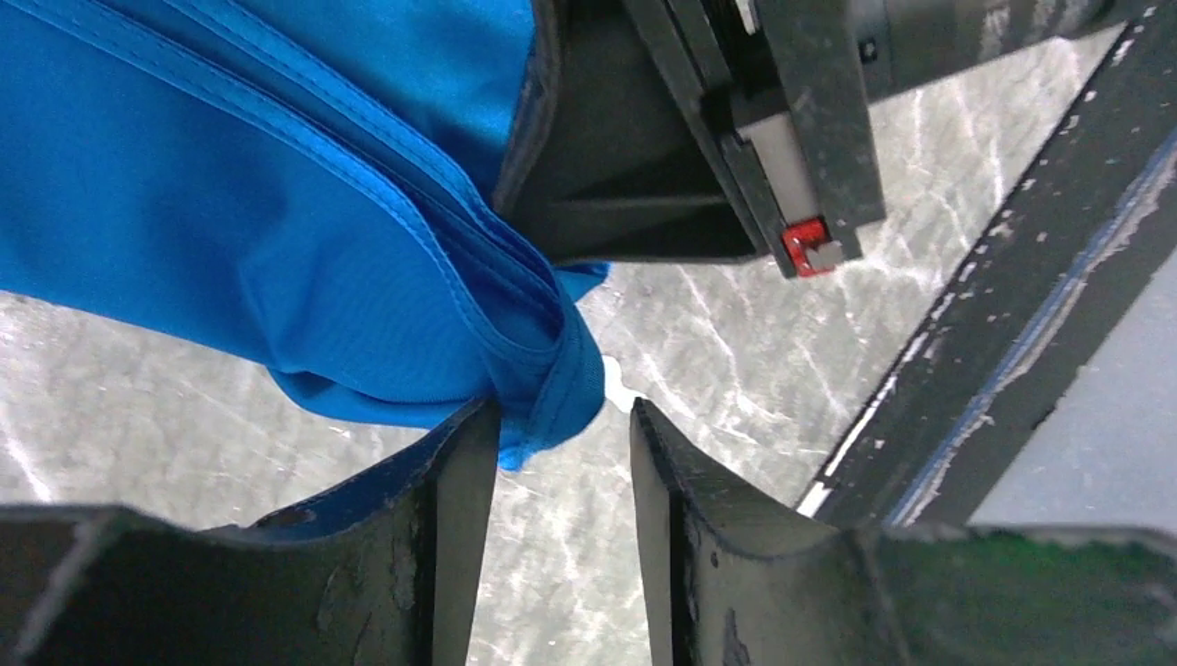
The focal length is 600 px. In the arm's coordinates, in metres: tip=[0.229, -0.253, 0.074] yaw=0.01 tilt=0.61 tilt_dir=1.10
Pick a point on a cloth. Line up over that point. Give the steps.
Cloth: pixel (243, 208)
Going straight down, the gripper lands at: (554, 393)
Gap right in the picture ≈ -0.075 m
Gap up in the picture ≈ 0.044 m
Picture right, in the arm's axes = (cos(yaw), sin(yaw)) = (cos(0.01), sin(0.01)) = (1.000, 0.010)
Picture up, in the arm's axes = (-sin(yaw), cos(yaw)) = (-0.010, 1.000)
Move = gap right × picture right + gap up × picture up = -0.075 × (1.000, 0.010) + 0.044 × (-0.010, 1.000) = (-0.075, 0.043) m
Goal = tip + move = (0.229, -0.253) + (-0.075, 0.043) = (0.154, -0.210) m
Distance to move = √((-0.075)² + 0.043²) = 0.086 m
Lined up to begin with (within 0.02 m)? 0.086 ≥ 0.02, so no
